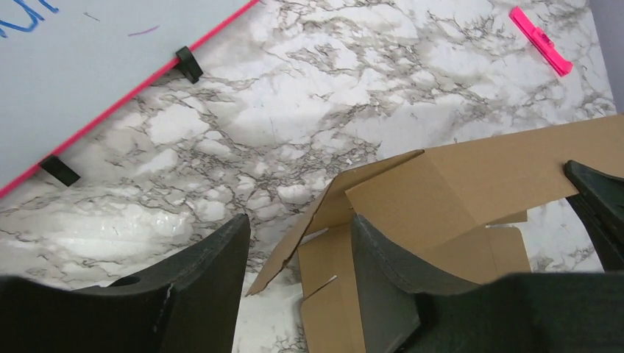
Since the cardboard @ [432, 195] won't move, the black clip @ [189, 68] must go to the right in the image to meet it.
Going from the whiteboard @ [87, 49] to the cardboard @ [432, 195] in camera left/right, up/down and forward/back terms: 253 mm right, 114 mm down and 62 mm back.
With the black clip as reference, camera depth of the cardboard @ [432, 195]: closer.
